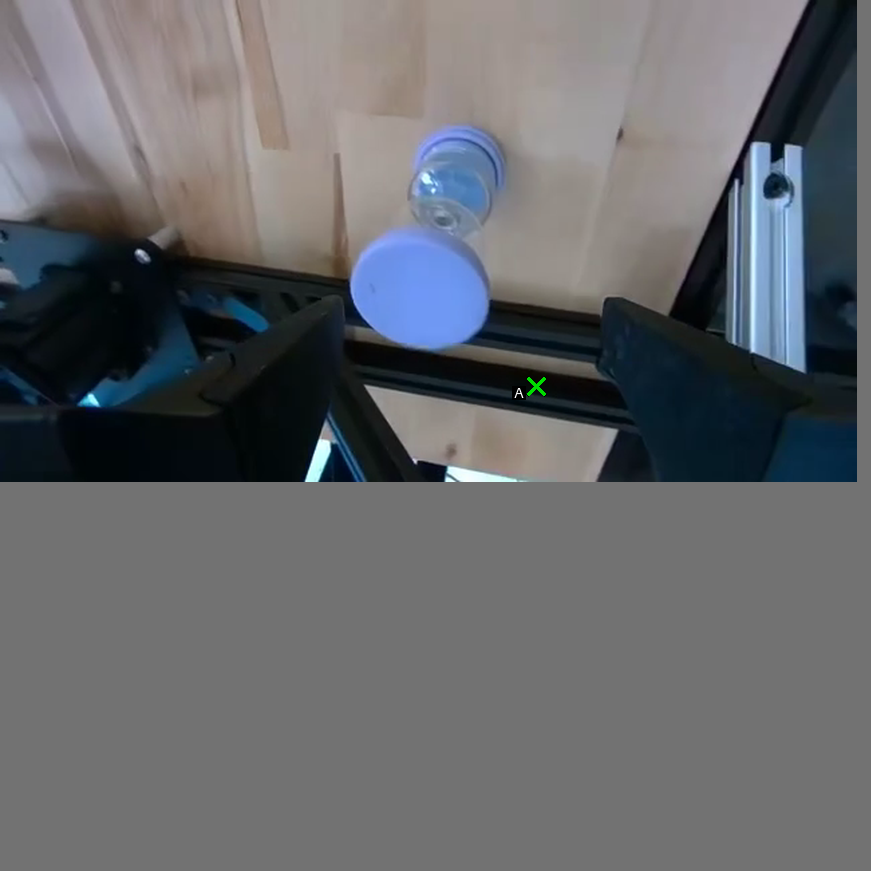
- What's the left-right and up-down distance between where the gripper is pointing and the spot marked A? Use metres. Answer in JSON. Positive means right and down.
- {"right_m": 0.05, "down_m": 0.12}
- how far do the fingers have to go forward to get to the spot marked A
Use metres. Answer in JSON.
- {"answer_m": 0.13}
